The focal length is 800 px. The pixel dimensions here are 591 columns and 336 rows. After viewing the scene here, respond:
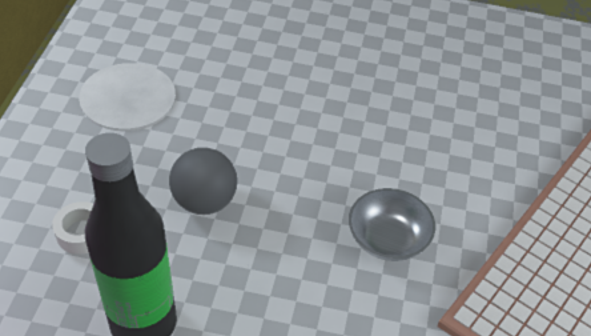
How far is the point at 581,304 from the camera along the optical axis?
73.9 centimetres

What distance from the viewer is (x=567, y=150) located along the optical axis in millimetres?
894

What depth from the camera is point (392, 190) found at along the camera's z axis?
2.651ft

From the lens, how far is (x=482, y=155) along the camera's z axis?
0.882m

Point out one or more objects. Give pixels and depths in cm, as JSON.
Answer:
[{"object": "bottle", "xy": [128, 250], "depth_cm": 60.1}, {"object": "coaster", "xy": [127, 96], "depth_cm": 91.0}, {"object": "keyboard", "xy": [583, 244], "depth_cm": 78.5}]

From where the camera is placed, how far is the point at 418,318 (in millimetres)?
742

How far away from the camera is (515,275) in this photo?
758mm

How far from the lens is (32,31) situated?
1.947 meters

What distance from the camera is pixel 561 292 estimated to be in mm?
747

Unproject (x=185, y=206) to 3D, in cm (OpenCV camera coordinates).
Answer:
(-10.5, 3.7, 77.9)
